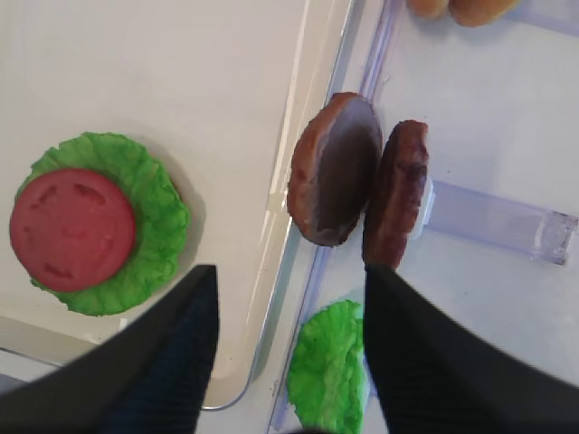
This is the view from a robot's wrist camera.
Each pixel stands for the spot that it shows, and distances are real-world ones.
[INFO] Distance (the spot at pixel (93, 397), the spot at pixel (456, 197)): 28cm
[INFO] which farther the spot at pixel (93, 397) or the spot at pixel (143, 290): the spot at pixel (143, 290)
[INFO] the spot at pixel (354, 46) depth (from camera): 30cm
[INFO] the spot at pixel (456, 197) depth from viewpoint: 30cm
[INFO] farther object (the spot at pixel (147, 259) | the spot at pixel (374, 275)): the spot at pixel (147, 259)
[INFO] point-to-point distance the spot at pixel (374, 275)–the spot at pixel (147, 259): 22cm
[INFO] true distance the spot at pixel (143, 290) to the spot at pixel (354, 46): 22cm
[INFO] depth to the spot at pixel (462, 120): 30cm
